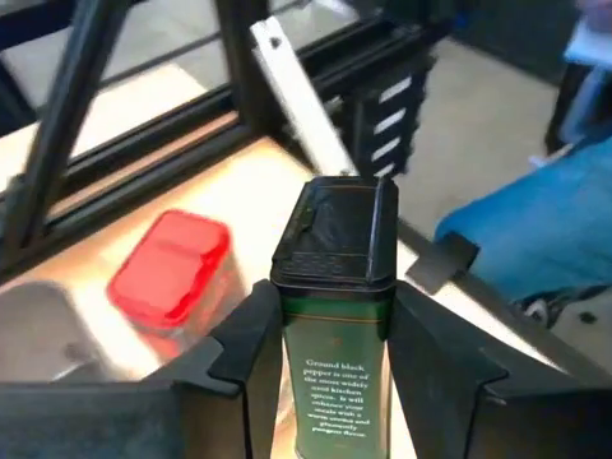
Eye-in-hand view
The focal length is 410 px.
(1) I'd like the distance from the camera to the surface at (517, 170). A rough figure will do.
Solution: ~62 in.
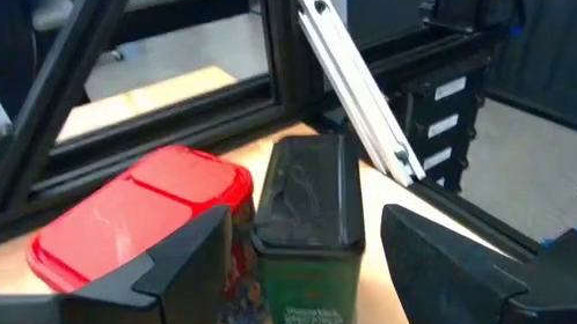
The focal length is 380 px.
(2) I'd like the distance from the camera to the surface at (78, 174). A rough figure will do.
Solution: ~10 in.
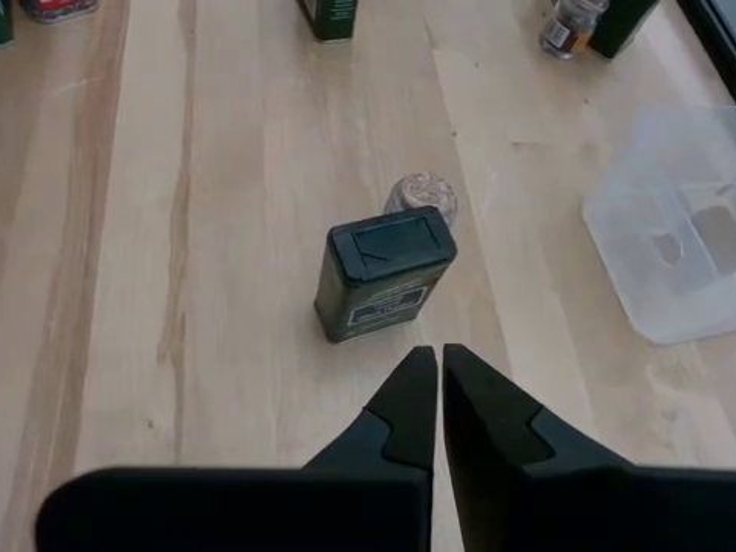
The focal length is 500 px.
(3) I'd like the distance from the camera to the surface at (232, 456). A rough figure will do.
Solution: ~10 in.
